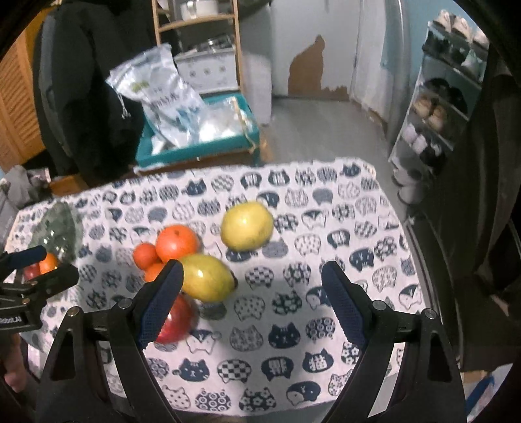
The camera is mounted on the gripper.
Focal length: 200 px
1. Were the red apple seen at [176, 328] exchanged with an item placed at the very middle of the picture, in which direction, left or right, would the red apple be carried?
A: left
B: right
B
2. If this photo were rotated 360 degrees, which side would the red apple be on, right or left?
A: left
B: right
A
